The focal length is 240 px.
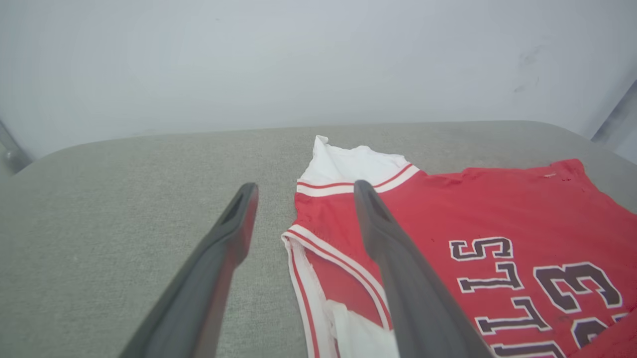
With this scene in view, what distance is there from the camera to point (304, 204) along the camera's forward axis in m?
0.28

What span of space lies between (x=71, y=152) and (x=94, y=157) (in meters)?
0.06

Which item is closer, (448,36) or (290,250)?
(290,250)

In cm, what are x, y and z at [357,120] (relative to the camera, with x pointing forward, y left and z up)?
(69.6, -11.2, 14.5)

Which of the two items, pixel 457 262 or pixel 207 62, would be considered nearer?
pixel 457 262

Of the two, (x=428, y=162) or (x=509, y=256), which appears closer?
(x=509, y=256)

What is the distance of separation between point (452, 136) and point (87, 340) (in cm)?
53.1

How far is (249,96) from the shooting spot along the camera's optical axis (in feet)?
1.99

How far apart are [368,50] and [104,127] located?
68.7 centimetres

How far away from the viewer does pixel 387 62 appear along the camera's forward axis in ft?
2.01

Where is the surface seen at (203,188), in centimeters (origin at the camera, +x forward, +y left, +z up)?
(30.0, 14.1, -2.2)

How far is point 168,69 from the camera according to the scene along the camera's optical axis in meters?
0.54

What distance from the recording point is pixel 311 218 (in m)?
0.26

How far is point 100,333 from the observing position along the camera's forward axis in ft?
0.57

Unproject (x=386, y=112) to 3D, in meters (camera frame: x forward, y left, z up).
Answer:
(0.697, -0.196, 0.168)

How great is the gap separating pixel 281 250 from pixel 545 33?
0.88 m

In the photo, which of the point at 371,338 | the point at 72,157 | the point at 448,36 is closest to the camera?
the point at 371,338

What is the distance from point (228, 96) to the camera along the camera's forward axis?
1.961ft

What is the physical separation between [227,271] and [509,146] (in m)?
0.51

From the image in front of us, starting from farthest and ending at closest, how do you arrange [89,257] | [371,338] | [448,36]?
[448,36] > [89,257] > [371,338]

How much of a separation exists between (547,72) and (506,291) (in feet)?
2.69

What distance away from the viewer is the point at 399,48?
596mm

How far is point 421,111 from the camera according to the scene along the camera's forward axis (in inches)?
28.20
